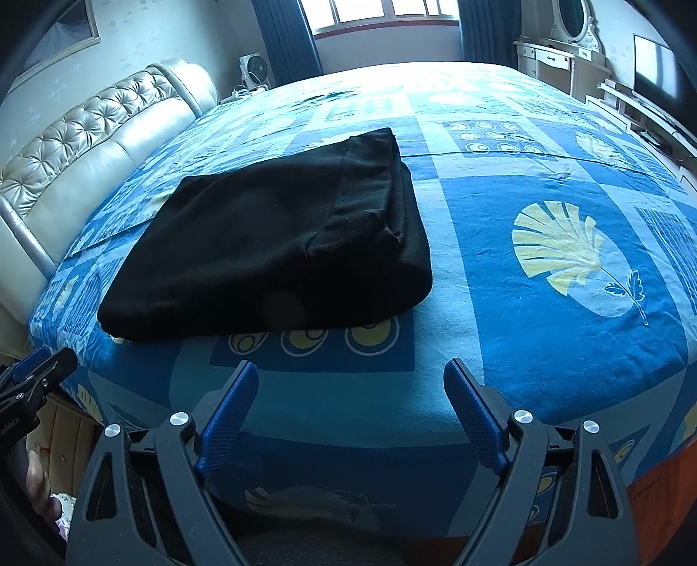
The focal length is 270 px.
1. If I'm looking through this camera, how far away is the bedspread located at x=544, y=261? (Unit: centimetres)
15.9
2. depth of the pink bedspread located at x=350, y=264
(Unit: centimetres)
pink bedspread not found
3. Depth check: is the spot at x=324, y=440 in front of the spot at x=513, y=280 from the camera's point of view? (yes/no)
yes
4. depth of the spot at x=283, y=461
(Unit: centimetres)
12.3
